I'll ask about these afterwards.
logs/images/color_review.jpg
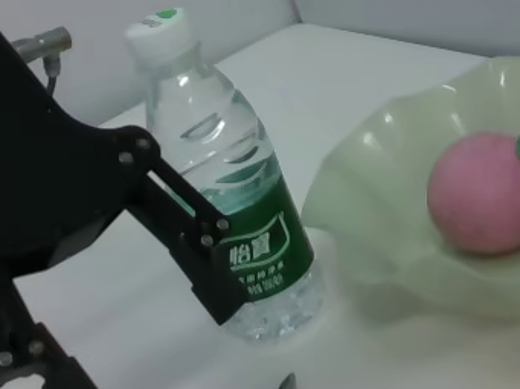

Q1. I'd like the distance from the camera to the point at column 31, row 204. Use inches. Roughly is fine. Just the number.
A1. 12

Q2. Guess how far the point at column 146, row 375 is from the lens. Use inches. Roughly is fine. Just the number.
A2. 20

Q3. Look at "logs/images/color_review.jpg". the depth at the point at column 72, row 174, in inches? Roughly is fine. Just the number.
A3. 12

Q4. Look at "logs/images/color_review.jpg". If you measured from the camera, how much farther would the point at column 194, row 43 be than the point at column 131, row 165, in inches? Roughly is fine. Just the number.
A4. 4

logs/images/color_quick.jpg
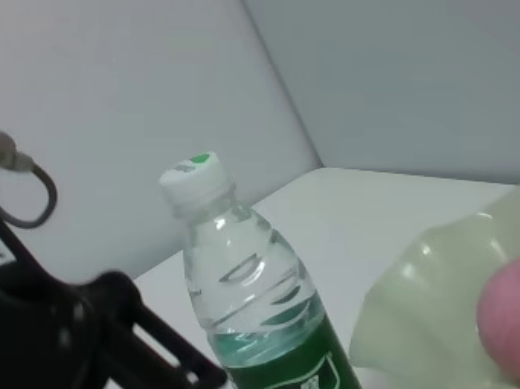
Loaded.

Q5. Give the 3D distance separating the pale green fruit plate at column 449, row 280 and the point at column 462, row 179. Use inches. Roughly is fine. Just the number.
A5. 10

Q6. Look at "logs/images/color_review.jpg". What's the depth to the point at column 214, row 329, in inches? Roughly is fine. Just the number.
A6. 20

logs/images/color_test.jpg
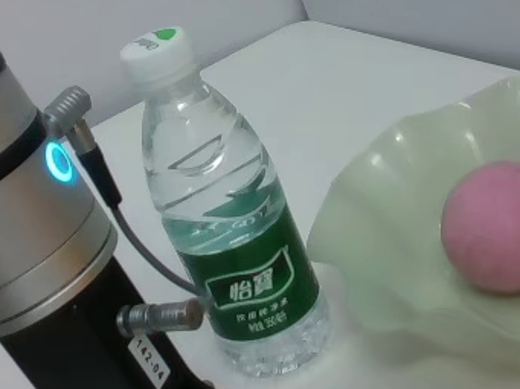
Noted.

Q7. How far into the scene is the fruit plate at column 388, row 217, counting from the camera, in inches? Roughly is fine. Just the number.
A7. 19

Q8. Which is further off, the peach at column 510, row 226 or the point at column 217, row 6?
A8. point at column 217, row 6

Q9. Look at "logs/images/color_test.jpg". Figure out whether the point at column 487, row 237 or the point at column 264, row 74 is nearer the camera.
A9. point at column 487, row 237

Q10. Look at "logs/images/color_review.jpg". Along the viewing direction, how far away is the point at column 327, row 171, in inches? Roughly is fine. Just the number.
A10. 20

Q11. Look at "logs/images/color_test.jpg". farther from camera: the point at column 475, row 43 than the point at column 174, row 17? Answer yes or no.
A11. no

